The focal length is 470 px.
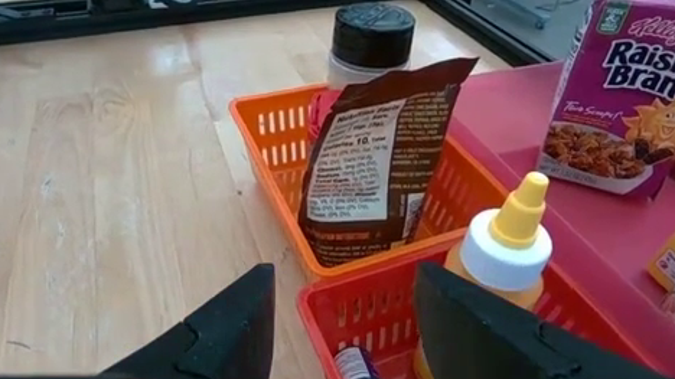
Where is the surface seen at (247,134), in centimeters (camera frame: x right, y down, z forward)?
(-5.2, -3.1, 26.5)

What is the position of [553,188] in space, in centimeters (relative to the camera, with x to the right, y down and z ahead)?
(14.8, -0.1, 33.4)

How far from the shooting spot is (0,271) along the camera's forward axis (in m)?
0.249

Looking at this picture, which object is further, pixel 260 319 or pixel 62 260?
pixel 62 260

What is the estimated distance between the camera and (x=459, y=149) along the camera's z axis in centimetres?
26.4

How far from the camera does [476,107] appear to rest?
1.077 feet

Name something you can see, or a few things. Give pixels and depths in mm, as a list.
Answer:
- purple Raisin Bran box [639,84]: 285 mm
- yellow squeeze bottle [501,260]: 154 mm
- orange bin [284,156]: 326 mm
- black round can [371,39]: 249 mm
- brown packet [380,160]: 217 mm

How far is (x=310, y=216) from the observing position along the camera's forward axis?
219 mm

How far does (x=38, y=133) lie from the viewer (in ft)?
1.145

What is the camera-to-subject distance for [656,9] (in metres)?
0.262

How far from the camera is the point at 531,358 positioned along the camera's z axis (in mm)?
65

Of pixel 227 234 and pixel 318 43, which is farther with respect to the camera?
pixel 318 43

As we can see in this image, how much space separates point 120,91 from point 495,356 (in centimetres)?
41.4

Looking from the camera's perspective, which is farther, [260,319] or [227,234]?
[227,234]

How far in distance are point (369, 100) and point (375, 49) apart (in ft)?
0.253

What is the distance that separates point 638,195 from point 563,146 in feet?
0.186

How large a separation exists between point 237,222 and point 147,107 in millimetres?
165

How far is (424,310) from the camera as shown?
0.331 feet
